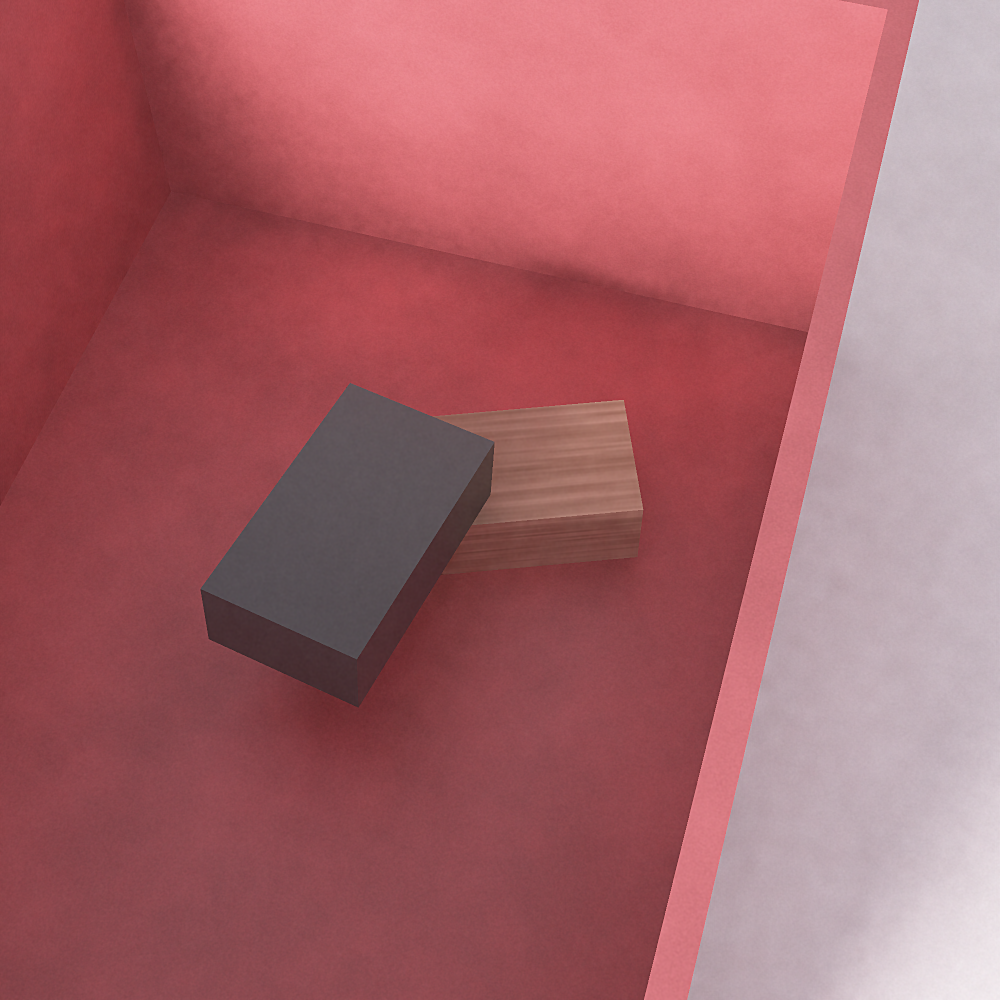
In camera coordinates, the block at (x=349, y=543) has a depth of 543 millimetres.
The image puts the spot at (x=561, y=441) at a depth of 608 millimetres.
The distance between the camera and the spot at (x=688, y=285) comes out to 675 millimetres.
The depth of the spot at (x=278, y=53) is 633 millimetres.
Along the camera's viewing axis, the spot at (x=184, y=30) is 638 millimetres out.
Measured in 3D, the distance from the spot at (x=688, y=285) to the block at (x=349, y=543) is 209 millimetres.
